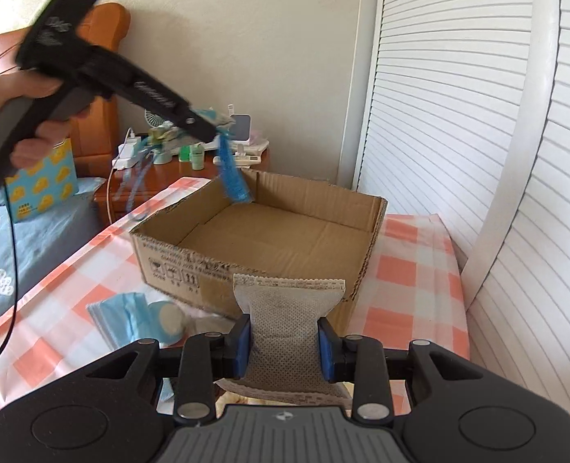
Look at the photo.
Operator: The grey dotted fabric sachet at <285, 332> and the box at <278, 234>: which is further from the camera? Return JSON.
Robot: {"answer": "box"}
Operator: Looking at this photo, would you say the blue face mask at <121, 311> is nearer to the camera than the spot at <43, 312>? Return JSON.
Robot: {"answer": true}
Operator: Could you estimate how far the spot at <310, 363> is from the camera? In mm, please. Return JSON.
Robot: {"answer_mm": 121}
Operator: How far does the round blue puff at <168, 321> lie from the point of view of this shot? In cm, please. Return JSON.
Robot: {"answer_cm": 26.4}
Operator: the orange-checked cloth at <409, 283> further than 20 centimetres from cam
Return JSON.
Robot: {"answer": true}
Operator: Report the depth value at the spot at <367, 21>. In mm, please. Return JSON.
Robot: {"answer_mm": 839}
